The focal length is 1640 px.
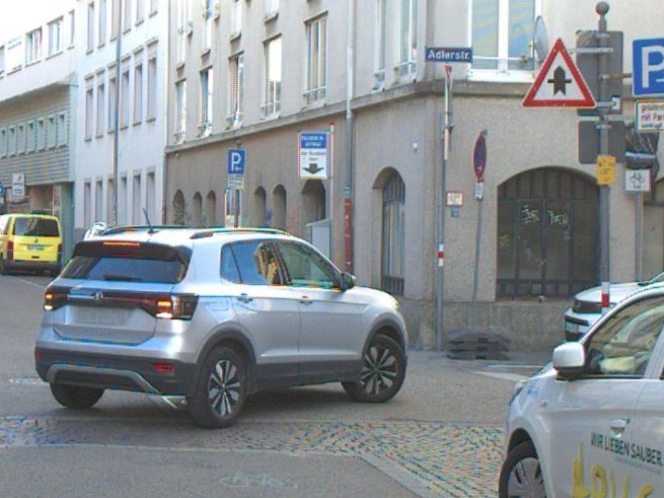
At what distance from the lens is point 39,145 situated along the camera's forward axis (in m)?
64.1

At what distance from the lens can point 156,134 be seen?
46.2 metres

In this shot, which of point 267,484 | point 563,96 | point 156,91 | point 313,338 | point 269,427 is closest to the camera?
point 267,484

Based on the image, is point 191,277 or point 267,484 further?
point 191,277

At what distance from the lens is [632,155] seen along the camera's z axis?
24060 millimetres

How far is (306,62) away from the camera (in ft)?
100

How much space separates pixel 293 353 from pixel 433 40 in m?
10.3

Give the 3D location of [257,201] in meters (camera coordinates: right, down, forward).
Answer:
(-1.55, -0.95, 34.42)

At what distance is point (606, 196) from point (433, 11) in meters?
3.71

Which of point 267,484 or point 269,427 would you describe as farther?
point 269,427

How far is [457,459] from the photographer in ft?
40.8

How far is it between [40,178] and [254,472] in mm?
54577

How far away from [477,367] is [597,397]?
12458 millimetres

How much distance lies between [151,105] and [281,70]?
1500 cm

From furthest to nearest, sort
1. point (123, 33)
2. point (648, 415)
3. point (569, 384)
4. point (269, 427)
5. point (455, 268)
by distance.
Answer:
point (123, 33) > point (455, 268) > point (269, 427) > point (569, 384) > point (648, 415)

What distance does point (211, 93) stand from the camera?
4003cm

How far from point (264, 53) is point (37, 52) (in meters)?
34.8

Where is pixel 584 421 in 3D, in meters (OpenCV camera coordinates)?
(1.25, 0.82, 8.37)

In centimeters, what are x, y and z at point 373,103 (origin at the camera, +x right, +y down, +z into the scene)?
(66, -222, 2648)

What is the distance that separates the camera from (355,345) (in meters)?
15.1

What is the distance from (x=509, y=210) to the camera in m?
28.2

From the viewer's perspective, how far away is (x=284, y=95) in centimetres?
3201

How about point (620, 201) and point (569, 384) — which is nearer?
point (569, 384)
